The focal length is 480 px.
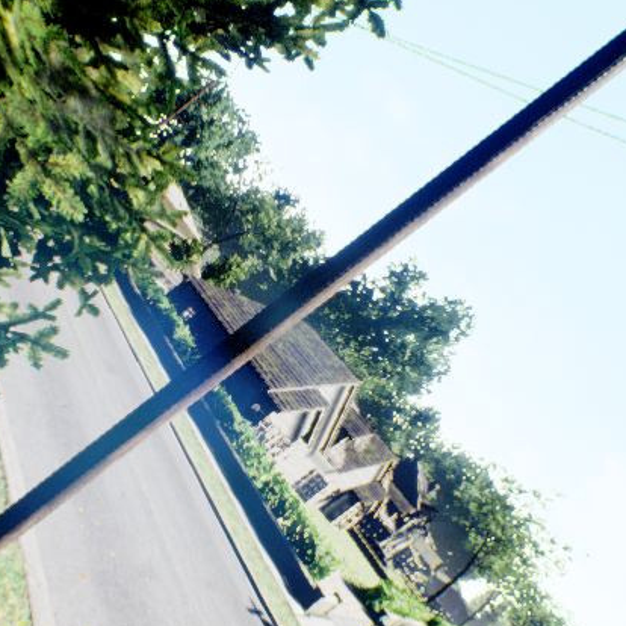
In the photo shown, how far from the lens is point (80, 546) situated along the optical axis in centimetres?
716

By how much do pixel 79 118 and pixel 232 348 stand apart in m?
1.89

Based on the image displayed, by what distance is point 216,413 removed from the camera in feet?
70.5

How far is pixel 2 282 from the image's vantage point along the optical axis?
3404 mm

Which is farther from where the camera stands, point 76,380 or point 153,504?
point 76,380

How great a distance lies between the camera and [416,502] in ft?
192

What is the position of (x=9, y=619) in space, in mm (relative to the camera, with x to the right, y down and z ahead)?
(-3476, 3526, 4857)

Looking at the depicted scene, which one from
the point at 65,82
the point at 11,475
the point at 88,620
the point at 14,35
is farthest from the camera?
the point at 11,475

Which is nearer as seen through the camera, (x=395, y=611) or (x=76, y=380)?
(x=76, y=380)

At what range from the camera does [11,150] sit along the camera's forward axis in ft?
10.2

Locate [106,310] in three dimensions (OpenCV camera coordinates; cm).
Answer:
(-911, -6, 2031)

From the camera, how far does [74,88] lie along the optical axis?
3233mm

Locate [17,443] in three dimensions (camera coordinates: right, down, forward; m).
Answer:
(-5.08, 2.25, 7.55)

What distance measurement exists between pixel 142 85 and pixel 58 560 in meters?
6.48

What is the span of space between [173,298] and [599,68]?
28.3 m

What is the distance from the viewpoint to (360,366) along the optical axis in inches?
2946

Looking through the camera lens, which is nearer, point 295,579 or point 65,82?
point 65,82

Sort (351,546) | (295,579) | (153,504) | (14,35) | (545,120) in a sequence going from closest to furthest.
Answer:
(14,35)
(545,120)
(153,504)
(295,579)
(351,546)

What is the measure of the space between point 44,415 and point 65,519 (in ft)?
8.56

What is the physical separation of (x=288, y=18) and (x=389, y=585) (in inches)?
1244

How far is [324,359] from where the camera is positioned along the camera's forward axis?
28.9m

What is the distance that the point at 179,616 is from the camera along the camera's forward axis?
8.37 meters

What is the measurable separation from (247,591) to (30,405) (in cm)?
774
